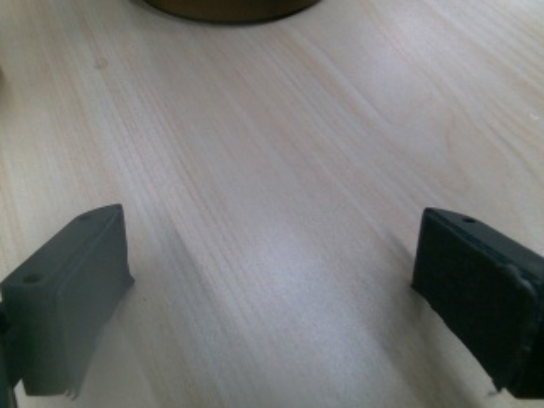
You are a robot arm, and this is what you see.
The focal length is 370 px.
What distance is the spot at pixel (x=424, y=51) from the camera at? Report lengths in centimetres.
Around 15.6 centimetres
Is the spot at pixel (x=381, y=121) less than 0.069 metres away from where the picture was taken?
No
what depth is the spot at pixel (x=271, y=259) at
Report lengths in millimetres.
Around 107 millimetres
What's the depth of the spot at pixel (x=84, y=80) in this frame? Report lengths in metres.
Around 0.135 metres
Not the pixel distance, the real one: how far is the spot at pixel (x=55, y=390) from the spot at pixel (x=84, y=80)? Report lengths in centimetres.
Around 11.4 centimetres
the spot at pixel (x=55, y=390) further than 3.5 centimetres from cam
Yes
